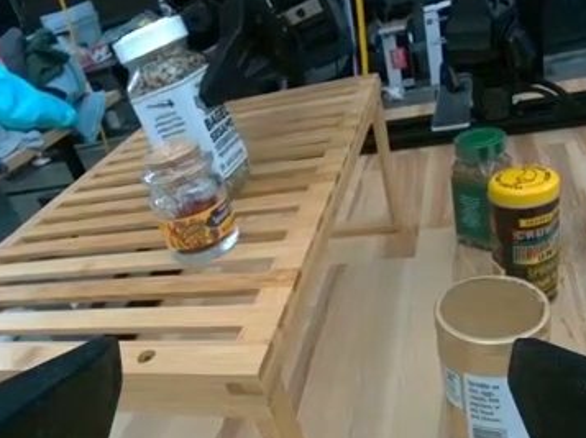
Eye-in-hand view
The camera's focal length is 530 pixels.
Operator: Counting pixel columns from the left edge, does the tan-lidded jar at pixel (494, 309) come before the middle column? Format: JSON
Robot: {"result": "no"}
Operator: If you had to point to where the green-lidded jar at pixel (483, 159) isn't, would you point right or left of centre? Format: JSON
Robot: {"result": "left"}
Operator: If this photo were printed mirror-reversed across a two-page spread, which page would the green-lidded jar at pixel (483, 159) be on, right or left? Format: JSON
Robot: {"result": "left"}
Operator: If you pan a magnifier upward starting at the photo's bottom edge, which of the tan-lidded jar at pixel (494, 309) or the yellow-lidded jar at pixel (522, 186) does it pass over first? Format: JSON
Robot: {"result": "the tan-lidded jar"}
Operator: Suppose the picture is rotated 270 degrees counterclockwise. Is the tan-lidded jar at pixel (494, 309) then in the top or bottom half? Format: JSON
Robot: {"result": "bottom"}
